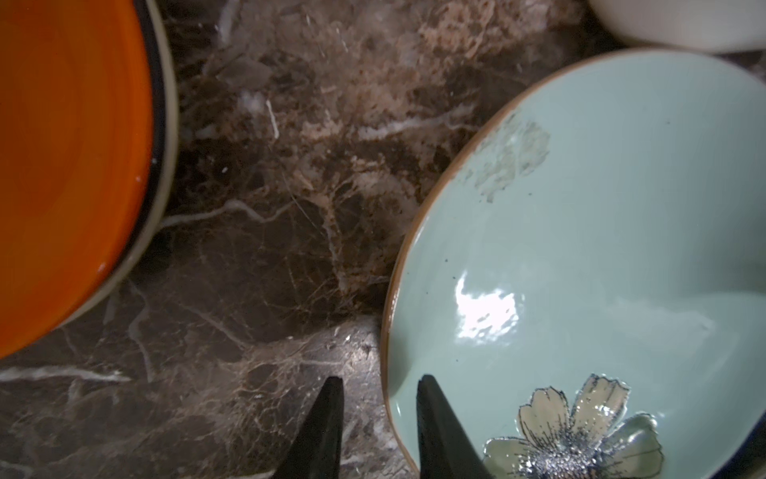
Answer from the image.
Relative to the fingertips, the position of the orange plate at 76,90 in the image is higher.
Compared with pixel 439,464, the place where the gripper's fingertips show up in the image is higher.
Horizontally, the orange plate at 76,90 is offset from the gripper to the left.
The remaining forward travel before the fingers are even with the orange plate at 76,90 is 2.4 centimetres.
